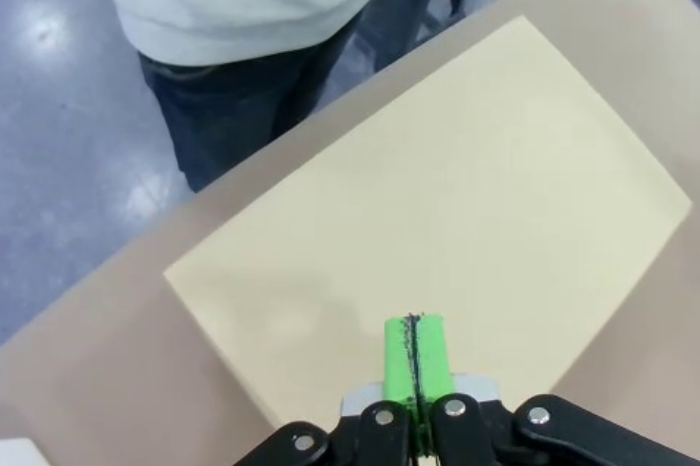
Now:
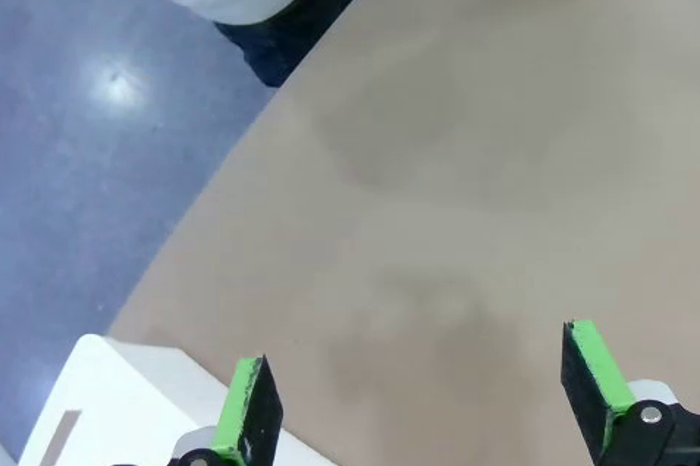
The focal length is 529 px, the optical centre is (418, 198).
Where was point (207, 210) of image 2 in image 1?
[92, 291]
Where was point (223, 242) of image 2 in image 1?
[102, 336]
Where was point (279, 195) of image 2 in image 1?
[179, 305]
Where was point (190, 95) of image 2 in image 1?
[110, 84]
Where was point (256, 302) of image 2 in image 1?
[123, 416]
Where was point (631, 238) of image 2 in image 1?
hidden
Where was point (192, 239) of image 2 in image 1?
[67, 318]
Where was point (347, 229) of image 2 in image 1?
hidden
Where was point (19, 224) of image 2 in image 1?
out of view
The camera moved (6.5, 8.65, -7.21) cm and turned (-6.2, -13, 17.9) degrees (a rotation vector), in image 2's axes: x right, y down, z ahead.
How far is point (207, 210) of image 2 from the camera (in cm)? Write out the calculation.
Same point in image 1: (92, 291)
Lens distortion: too large to triangulate
Depth ≈ 50.9 cm
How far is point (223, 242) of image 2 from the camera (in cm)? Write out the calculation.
Same point in image 1: (102, 336)
Lens distortion: too large to triangulate
Depth ≈ 50.2 cm
